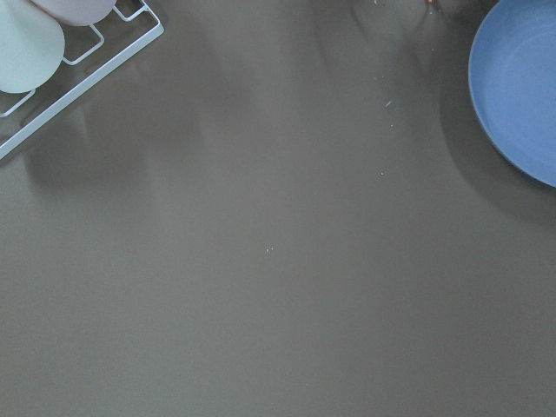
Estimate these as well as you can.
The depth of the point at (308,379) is 38 cm.
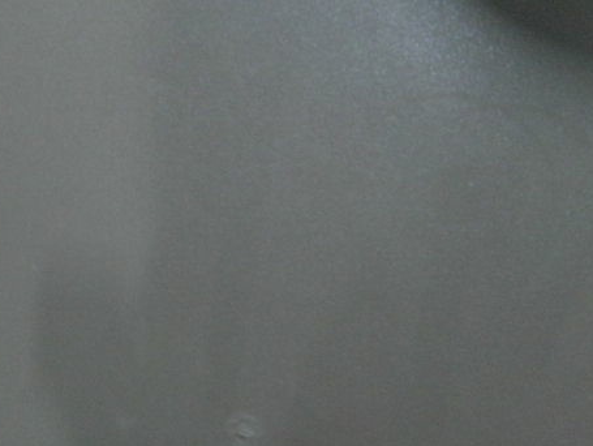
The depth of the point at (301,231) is 16 cm.
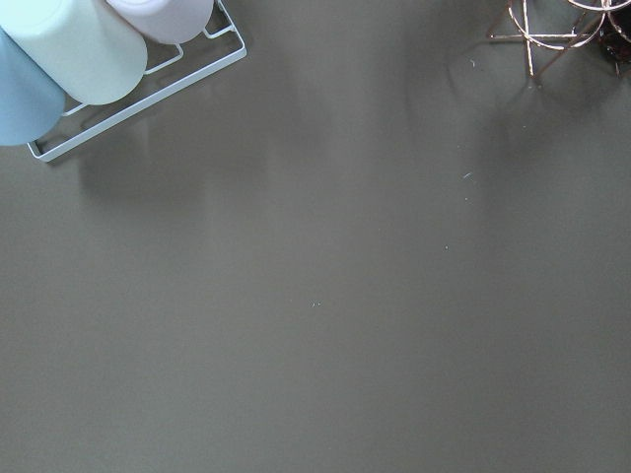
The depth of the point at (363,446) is 42 cm.
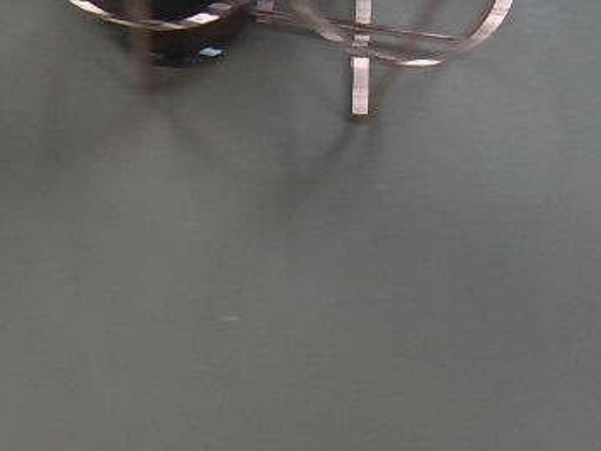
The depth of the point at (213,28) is 31 cm.
